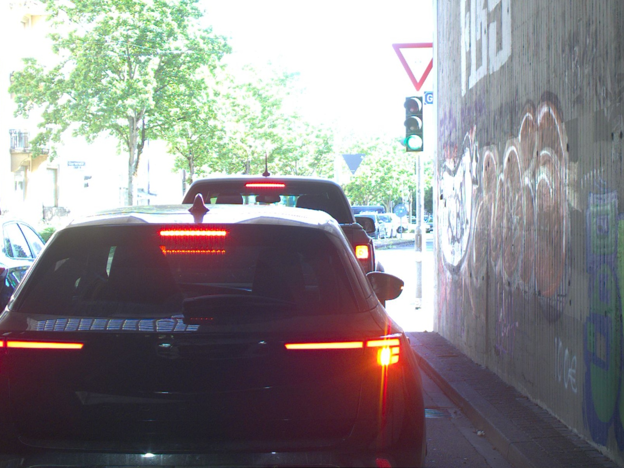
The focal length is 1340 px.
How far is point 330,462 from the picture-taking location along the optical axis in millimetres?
4556

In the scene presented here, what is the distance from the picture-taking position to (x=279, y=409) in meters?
4.59

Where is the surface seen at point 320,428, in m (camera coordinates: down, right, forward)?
(0.66, 0.03, 4.56)

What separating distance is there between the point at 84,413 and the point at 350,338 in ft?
3.22

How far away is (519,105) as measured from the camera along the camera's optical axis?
10.9 meters

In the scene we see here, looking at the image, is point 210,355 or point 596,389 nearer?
point 210,355

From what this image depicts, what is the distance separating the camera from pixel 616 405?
765 cm

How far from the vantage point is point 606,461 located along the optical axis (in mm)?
7632

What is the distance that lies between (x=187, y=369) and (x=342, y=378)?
538 millimetres

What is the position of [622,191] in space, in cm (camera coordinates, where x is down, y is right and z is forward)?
(-23, 173, 747)

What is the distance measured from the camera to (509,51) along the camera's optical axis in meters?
11.3

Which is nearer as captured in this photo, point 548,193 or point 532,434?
point 532,434

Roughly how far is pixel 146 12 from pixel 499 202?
45.1 metres

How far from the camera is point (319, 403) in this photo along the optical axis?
4.62 m

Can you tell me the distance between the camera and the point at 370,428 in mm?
4616

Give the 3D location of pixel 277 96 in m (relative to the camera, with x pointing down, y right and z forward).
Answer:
(-7.95, -2.02, 77.59)

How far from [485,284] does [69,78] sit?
46.0 meters

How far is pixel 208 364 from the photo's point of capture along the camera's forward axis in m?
4.54

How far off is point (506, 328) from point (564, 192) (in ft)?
8.61

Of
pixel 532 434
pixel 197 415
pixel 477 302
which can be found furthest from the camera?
pixel 477 302

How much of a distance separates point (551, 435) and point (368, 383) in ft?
13.8

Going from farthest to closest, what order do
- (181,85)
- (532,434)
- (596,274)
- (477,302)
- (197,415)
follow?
(181,85), (477,302), (532,434), (596,274), (197,415)

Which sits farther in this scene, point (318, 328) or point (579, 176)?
point (579, 176)
